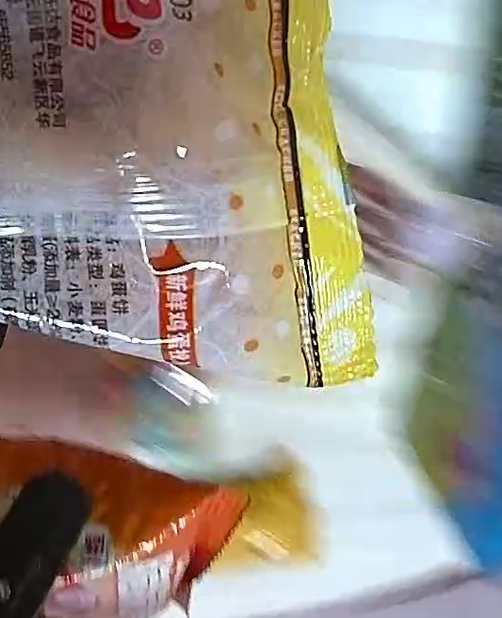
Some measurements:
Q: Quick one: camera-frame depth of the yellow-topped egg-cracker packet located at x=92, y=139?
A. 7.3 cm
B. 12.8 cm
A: A
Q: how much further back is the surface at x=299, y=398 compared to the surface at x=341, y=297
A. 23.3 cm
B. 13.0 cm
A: A
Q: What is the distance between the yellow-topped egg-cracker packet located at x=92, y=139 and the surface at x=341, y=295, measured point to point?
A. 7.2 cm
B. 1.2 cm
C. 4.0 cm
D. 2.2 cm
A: C
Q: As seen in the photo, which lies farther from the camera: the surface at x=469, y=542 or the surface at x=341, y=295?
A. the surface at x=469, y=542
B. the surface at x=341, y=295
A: A
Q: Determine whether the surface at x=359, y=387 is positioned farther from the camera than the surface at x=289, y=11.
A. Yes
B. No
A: A
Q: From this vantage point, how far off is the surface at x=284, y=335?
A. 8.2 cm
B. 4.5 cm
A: A
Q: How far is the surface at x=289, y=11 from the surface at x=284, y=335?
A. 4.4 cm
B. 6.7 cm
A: A
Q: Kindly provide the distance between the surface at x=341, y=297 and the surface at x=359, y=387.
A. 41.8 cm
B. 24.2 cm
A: B
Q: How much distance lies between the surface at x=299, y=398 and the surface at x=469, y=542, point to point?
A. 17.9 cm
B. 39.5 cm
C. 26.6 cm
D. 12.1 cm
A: D
